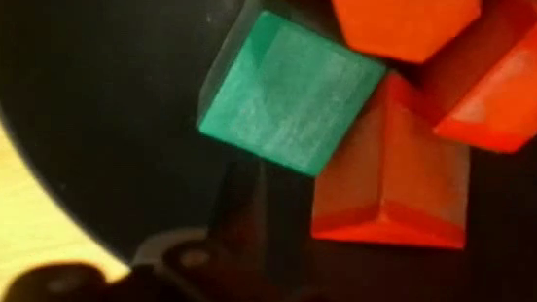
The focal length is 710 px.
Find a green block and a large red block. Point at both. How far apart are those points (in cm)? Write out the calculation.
Green block: at (289, 85), depth ≈ 18.6 cm
Large red block: at (501, 80), depth ≈ 17.5 cm
Offset in the image plane ≈ 5.3 cm
Depth offset = 18.6 − 17.5 = 1.1 cm
Total distance = √(offset in the image plane² + depth offset²) = √(5.3² + 1.1²) = 5.4 cm
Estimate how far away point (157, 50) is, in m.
0.195
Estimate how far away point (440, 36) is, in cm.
17.8
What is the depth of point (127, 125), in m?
0.187
